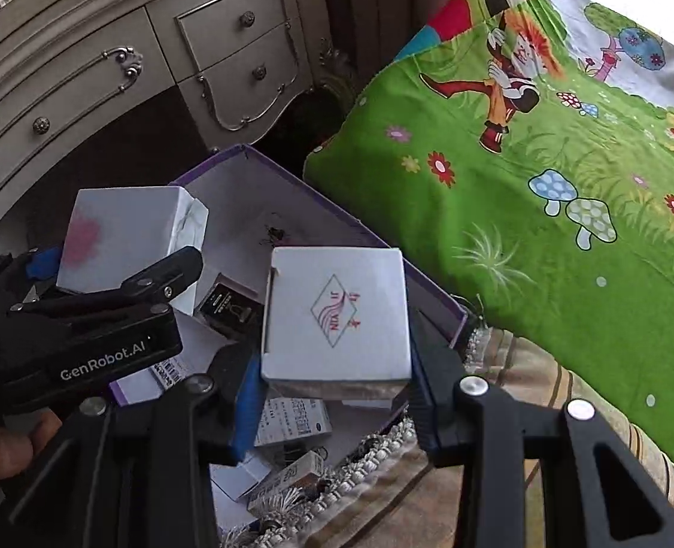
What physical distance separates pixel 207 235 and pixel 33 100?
342 millimetres

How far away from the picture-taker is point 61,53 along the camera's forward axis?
13.11 inches

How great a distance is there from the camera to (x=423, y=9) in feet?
1.731

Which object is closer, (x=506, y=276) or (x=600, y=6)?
(x=506, y=276)

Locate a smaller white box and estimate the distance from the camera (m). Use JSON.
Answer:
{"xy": [337, 312], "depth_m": 0.100}

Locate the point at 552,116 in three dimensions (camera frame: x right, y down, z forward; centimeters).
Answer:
(25.7, -17.6, 35.1)

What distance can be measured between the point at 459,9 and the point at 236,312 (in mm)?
418

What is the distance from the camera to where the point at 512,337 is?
235 mm

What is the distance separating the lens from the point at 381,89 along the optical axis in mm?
325

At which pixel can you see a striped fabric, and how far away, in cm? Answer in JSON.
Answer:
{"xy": [412, 517], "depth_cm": 13.8}

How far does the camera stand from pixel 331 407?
1.077 feet

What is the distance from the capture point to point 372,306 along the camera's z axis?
100mm

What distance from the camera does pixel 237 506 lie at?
27.4 cm

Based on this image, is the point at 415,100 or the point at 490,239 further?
the point at 415,100

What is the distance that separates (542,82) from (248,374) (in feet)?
1.640

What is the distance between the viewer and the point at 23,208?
613 millimetres

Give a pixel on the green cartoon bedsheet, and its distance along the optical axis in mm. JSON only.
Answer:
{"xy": [601, 230], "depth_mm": 271}

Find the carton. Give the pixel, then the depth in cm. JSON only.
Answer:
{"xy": [307, 199], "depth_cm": 33.9}

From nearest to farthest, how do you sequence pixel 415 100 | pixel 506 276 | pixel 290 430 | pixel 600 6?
1. pixel 506 276
2. pixel 290 430
3. pixel 415 100
4. pixel 600 6

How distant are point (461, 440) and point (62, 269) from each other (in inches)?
8.78

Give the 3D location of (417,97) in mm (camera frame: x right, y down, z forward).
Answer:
(81, -173, 328)
